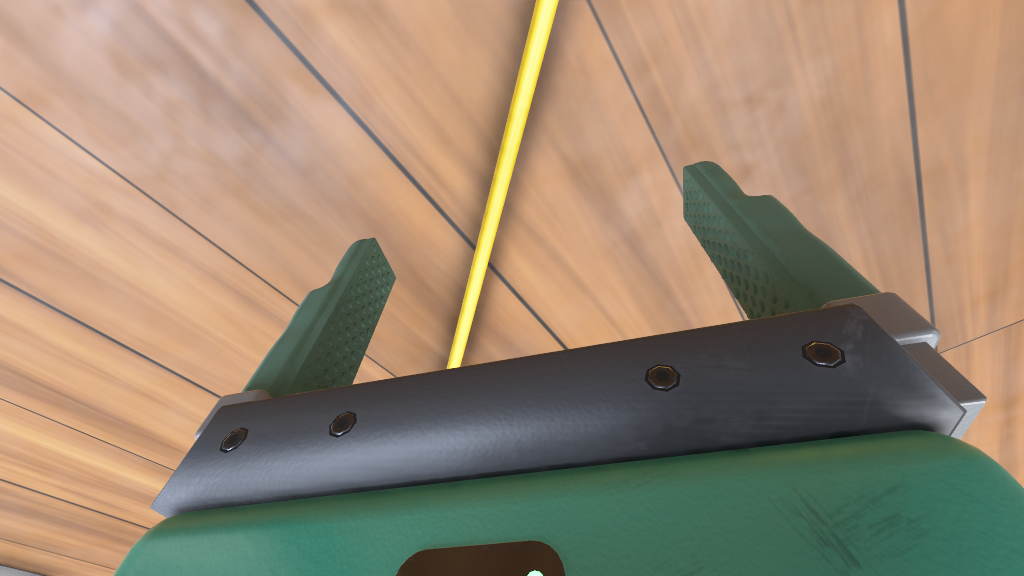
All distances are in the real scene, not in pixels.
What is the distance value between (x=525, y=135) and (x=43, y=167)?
0.249 meters

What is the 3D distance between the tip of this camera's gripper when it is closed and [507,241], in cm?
10.4

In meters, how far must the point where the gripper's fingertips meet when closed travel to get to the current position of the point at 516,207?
0.094

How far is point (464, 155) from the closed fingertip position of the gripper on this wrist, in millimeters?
91

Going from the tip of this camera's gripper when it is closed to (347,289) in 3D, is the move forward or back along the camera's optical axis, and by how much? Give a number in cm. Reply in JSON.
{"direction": "back", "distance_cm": 2.1}

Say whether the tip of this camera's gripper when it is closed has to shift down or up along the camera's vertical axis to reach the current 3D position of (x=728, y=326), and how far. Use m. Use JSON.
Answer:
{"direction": "down", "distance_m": 0.028}

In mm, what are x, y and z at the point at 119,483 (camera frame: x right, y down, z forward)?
(-362, 180, 379)

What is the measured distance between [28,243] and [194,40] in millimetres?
168

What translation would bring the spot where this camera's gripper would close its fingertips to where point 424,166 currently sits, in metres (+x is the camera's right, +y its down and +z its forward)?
(-0.052, -0.044, 0.073)

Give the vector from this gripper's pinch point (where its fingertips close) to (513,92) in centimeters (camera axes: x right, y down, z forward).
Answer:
(-0.4, -7.5, 5.4)

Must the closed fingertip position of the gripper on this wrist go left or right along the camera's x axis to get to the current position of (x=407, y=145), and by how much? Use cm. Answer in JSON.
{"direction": "left", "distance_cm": 6.0}

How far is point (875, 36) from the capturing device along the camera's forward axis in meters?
0.200

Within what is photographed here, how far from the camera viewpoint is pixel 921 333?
6.6 centimetres

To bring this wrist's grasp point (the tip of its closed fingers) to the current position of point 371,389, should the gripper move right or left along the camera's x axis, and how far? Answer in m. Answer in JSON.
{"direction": "left", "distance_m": 0.029}

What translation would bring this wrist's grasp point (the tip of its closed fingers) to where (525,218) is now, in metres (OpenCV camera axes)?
(0.003, -0.019, 0.095)

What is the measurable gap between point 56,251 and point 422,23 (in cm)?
25.2

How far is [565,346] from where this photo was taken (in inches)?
12.23

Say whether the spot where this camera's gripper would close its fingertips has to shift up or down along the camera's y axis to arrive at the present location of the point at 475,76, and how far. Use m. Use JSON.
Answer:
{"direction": "up", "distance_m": 0.080}

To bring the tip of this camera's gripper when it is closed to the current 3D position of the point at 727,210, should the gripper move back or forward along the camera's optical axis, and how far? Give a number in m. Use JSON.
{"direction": "back", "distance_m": 0.042}

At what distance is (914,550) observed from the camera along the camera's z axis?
0.120 feet
